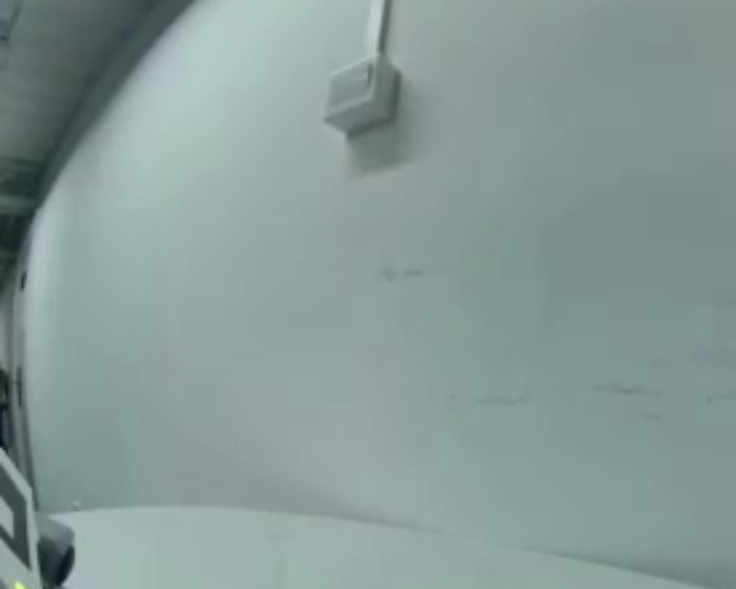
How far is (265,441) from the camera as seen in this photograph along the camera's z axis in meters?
0.636

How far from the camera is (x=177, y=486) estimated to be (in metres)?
0.839

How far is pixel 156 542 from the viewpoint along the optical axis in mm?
432

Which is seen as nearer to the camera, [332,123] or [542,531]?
[542,531]

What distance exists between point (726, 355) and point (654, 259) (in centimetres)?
11.3

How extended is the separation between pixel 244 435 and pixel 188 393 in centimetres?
22.0

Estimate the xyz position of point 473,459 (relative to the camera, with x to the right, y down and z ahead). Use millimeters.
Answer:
(110, 176, 398)

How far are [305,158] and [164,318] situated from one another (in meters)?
0.512

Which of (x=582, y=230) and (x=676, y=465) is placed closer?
(x=676, y=465)

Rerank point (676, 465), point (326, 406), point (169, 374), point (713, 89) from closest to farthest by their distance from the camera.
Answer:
point (676, 465), point (713, 89), point (326, 406), point (169, 374)

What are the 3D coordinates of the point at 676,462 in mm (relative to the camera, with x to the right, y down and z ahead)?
(271, 135, 265)

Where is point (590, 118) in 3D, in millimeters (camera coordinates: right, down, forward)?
(219, -202, 397)

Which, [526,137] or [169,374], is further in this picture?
[169,374]

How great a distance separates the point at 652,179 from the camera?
0.342 metres

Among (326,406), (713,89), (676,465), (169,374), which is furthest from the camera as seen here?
(169,374)

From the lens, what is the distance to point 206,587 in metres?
0.315

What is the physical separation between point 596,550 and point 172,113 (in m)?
1.360

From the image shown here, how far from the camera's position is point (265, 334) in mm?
669

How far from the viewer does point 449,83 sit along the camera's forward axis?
0.528 metres

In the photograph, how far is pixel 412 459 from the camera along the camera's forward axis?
0.449 m

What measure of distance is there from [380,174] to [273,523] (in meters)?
0.484

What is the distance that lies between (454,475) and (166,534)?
381 mm

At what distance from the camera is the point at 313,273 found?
0.616 m
